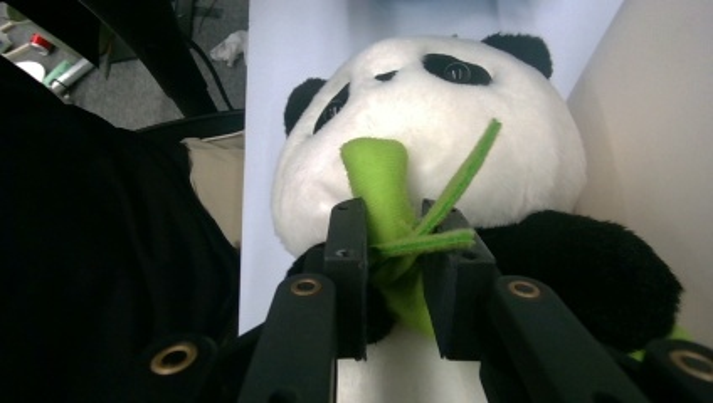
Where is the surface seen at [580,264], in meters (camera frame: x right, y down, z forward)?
(0.064, 0.018, 0.103)

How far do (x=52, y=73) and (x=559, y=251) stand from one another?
5.221 feet

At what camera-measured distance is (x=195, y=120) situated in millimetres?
508

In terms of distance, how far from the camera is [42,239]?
27.7 centimetres

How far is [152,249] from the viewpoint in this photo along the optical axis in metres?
0.323

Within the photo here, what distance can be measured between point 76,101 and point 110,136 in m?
1.146

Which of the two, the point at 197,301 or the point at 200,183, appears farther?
the point at 200,183

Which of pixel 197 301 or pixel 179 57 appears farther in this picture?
pixel 179 57

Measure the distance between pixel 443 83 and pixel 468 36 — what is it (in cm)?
16.4

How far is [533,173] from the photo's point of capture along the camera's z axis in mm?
122

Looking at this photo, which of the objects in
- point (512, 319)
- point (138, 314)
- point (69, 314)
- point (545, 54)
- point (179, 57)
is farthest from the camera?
point (179, 57)

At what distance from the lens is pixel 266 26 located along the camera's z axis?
11.58 inches

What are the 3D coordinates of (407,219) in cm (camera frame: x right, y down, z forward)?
(1.4, 0.5, 9.7)

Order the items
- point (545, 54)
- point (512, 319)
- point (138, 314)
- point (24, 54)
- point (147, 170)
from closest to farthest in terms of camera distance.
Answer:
point (512, 319) < point (545, 54) < point (138, 314) < point (147, 170) < point (24, 54)

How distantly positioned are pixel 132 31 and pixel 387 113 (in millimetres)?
437

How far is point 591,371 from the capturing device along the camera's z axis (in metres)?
0.049

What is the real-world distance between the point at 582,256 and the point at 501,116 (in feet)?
0.165

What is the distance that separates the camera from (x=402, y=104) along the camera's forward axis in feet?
0.384

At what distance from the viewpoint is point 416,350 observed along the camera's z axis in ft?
0.663

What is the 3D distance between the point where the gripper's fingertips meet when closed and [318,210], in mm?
21

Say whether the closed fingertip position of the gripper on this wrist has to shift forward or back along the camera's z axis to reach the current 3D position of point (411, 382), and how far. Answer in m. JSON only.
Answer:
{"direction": "forward", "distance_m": 0.086}

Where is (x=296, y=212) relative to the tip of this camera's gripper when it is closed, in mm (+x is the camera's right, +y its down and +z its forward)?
(-29, -3, 10)

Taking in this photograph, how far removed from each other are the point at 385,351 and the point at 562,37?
0.778 feet

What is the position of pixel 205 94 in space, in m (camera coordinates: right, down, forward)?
(-0.230, -0.163, 0.557)

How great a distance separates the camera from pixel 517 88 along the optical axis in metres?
0.131

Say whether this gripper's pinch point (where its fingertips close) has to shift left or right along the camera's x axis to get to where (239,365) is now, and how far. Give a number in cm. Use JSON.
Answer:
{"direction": "left", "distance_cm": 2.8}
